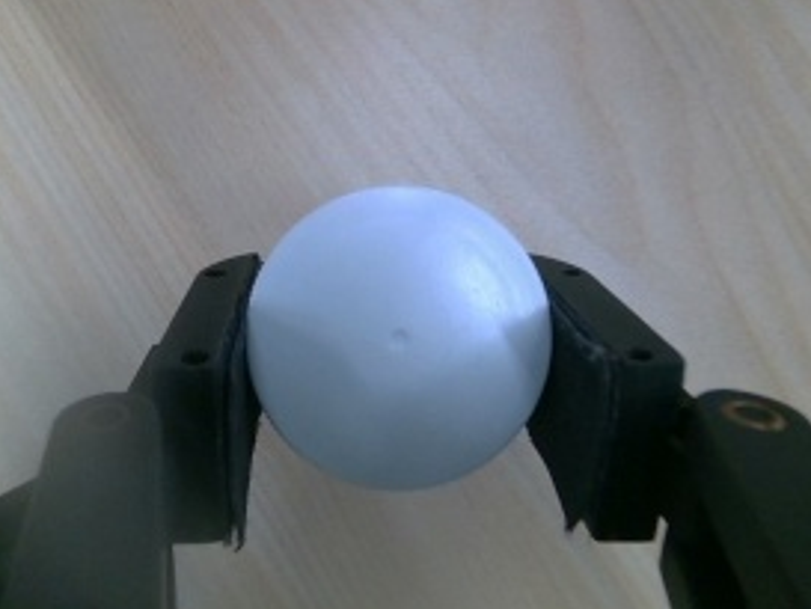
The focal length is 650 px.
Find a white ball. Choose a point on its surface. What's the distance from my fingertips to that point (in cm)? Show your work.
Where the fingertips would meet: at (380, 304), depth ≈ 11.2 cm
White ball: at (396, 313), depth ≈ 8.2 cm
Ahead = object depth - fingertip depth = 8.2 - 11.2 = -3.0 cm
Right of the fingertips ≈ 0.0 cm
Down from the fingertips ≈ -0.1 cm
Total distance = √(ahead² + right² + down²) = √((-3.0)² + 0.0² + (-0.1)²) = 3.0 cm
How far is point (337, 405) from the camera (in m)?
0.082
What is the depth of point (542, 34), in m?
0.140
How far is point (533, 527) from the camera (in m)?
0.139
